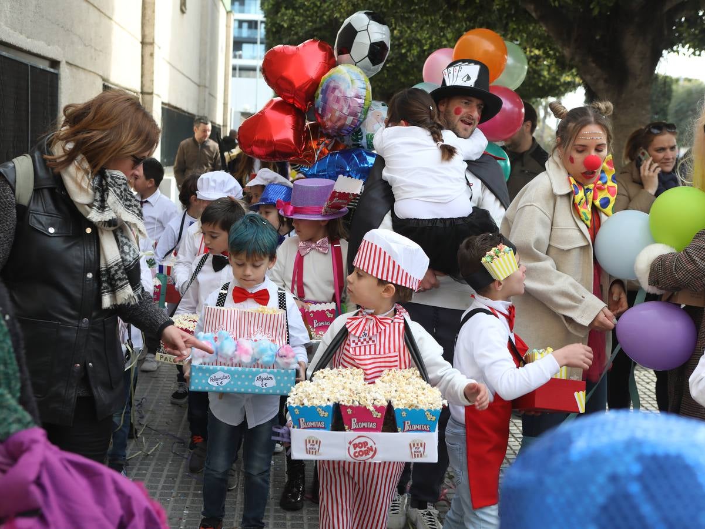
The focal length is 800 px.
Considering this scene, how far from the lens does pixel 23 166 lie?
2.80 m

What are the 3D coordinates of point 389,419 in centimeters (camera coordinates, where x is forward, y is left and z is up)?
(309, -14, -60)

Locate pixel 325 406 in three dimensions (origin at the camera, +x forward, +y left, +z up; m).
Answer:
(2.93, 0.10, -0.52)

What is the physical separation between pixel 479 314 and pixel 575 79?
2398 centimetres

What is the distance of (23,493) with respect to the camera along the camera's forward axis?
4.28ft

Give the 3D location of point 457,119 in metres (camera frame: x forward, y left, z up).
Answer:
(4.60, -0.61, 0.84)

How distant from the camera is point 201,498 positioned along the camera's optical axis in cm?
455

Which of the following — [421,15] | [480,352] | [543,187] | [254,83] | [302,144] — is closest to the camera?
[480,352]

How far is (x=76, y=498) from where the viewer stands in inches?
53.9

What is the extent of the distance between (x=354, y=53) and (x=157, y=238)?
2363mm

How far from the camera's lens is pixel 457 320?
4.24 meters

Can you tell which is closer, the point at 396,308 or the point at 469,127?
the point at 396,308

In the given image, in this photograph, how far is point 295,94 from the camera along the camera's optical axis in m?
5.56

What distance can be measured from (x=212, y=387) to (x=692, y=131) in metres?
2.63

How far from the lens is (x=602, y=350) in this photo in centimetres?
431

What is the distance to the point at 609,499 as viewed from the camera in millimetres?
990

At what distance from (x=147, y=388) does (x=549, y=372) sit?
14.4ft

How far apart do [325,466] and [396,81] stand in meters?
21.7

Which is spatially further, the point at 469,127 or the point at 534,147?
the point at 534,147

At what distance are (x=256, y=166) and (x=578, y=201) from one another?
364 cm

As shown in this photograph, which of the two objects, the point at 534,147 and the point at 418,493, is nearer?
the point at 418,493

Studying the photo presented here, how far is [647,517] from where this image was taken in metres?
0.97

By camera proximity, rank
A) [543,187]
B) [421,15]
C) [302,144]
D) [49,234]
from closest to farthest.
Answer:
[49,234]
[543,187]
[302,144]
[421,15]
